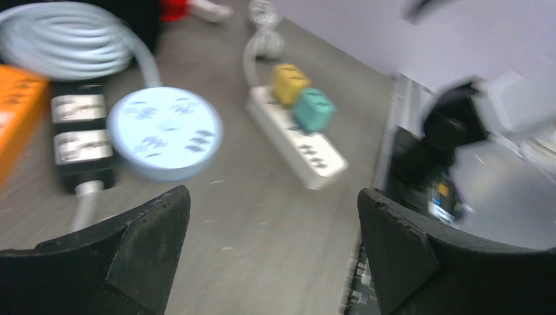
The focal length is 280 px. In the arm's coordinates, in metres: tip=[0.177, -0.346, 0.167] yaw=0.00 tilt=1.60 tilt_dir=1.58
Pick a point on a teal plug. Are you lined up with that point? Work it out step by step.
Teal plug: pixel (313, 109)
Where the gripper would land if lowered vertically: (224, 284)
Gap right in the image ~ 0.071 m
Gap up in the image ~ 0.184 m
Image right, in the arm's axes = (cos(yaw), sin(yaw)) = (cos(0.00), sin(0.00)) = (1.000, 0.000)
Image up, in the arm's axes = (-sin(yaw), cos(yaw)) = (0.000, 1.000)
Move = gap right * image right + gap up * image up = 0.071 * (1.000, 0.000) + 0.184 * (0.000, 1.000) = (0.071, 0.184) m
Target = tip + move = (0.177, -0.346) + (0.071, 0.184) = (0.248, -0.162) m
Length of the move = sqrt(0.071**2 + 0.184**2) = 0.197 m
Lined up (within 0.02 m)? 0.197 >= 0.02, so no
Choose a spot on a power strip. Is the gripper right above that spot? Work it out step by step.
Power strip: pixel (315, 160)
Where the gripper would land if lowered vertically: (224, 284)
Gap right in the image ~ 0.088 m
Gap up in the image ~ 0.143 m
Image right, in the arm's axes = (cos(yaw), sin(yaw)) = (cos(0.00), sin(0.00)) = (1.000, 0.000)
Image up, in the arm's axes = (-sin(yaw), cos(yaw)) = (0.000, 1.000)
Move = gap right * image right + gap up * image up = 0.088 * (1.000, 0.000) + 0.143 * (0.000, 1.000) = (0.088, 0.143) m
Target = tip + move = (0.177, -0.346) + (0.088, 0.143) = (0.265, -0.203) m
Length of the move = sqrt(0.088**2 + 0.143**2) = 0.168 m
Lined up (within 0.02 m)? 0.168 >= 0.02, so no
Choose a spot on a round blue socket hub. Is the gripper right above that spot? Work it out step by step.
Round blue socket hub: pixel (164, 124)
Where the gripper would land if lowered vertically: (224, 284)
Gap right in the image ~ -0.089 m
Gap up in the image ~ 0.141 m
Image right, in the arm's axes = (cos(yaw), sin(yaw)) = (cos(0.00), sin(0.00)) = (1.000, 0.000)
Image up, in the arm's axes = (-sin(yaw), cos(yaw)) = (0.000, 1.000)
Move = gap right * image right + gap up * image up = -0.089 * (1.000, 0.000) + 0.141 * (0.000, 1.000) = (-0.089, 0.141) m
Target = tip + move = (0.177, -0.346) + (-0.089, 0.141) = (0.088, -0.205) m
Length of the move = sqrt((-0.089)**2 + 0.141**2) = 0.167 m
Lined up (within 0.02 m)? 0.167 >= 0.02, so no
